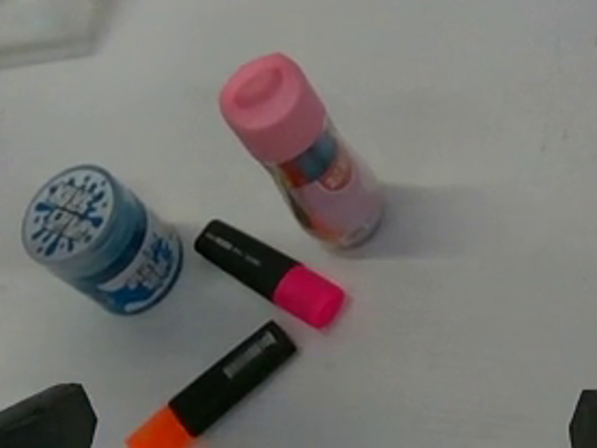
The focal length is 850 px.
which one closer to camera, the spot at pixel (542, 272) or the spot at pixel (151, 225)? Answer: The spot at pixel (542, 272)
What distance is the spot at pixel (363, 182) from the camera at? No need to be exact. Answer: 18 inches
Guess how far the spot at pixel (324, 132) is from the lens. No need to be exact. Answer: 16 inches
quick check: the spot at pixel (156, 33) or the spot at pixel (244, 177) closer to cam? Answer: The spot at pixel (244, 177)
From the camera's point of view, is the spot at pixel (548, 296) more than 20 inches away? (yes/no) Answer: No
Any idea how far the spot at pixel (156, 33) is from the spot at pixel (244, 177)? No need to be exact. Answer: 6 inches
